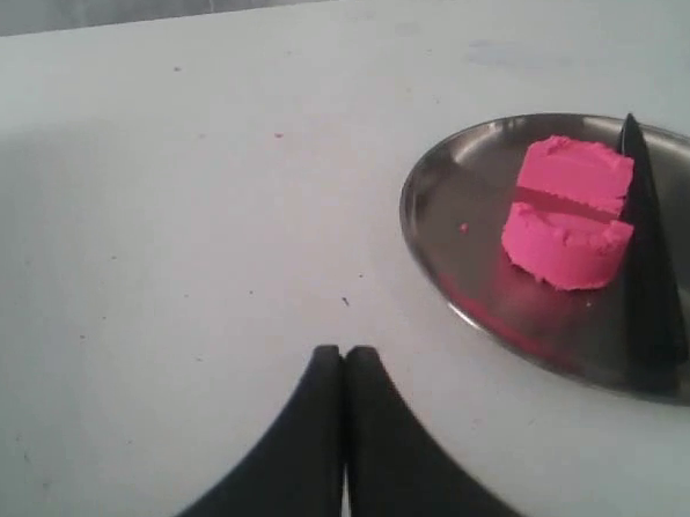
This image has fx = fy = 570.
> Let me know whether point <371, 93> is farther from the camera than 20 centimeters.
Yes
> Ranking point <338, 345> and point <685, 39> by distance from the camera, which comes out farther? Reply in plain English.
Comparing how far point <338, 345> and point <685, 39> are from the camera, the farther is point <685, 39>.
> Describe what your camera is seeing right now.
Two pieces of bright pink, dough-like material sit beside a black knife-like object on a round metal plate, on a white surface dotted with small specks, with dark gripper fingers at the bottom.
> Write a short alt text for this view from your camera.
Pink dough-like lump split in two on a metal plate, next to a black blade.
